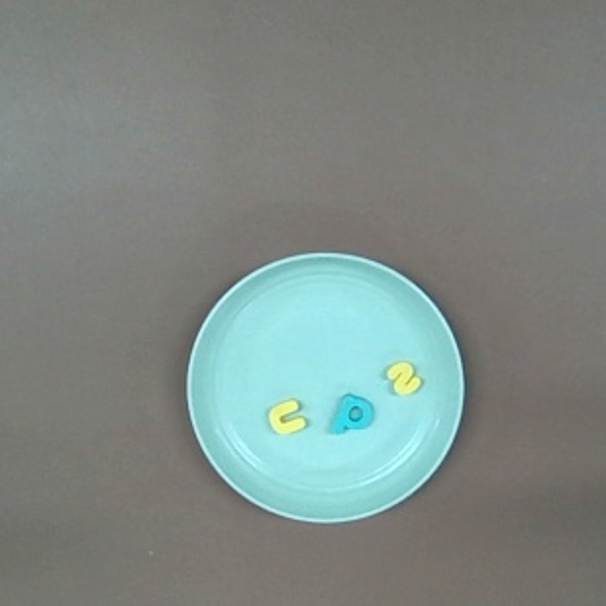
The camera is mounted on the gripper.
Width-wise, the mint-green plate at (x=310, y=330) comes in at 199 mm.
The depth of the mint-green plate at (x=310, y=330) is 555 mm.
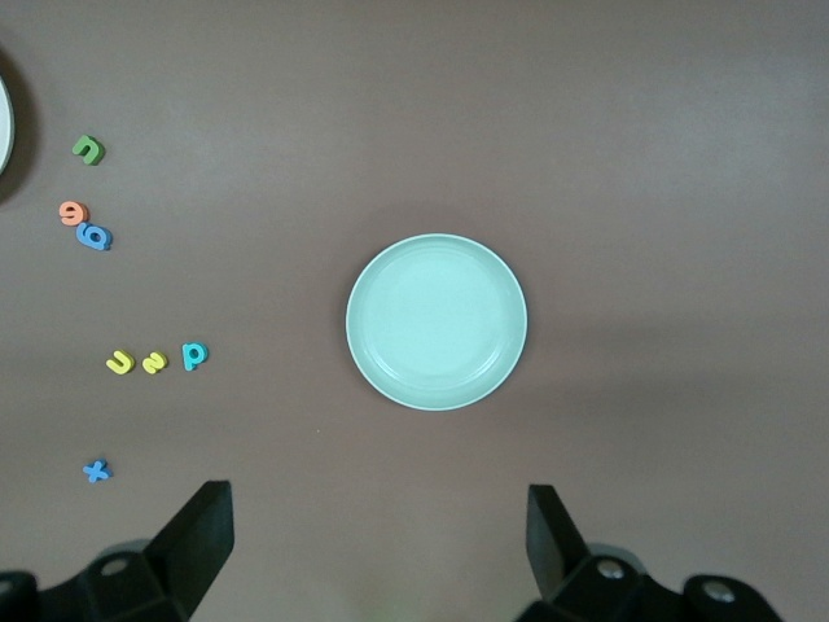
The depth of the mint-green plate at (x=435, y=316) is 568 mm.
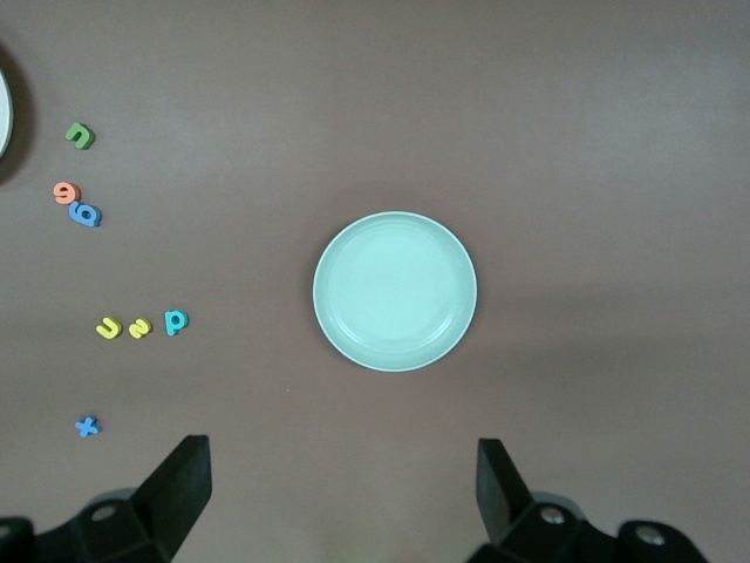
The depth of the mint-green plate at (x=394, y=286) is 568 mm.
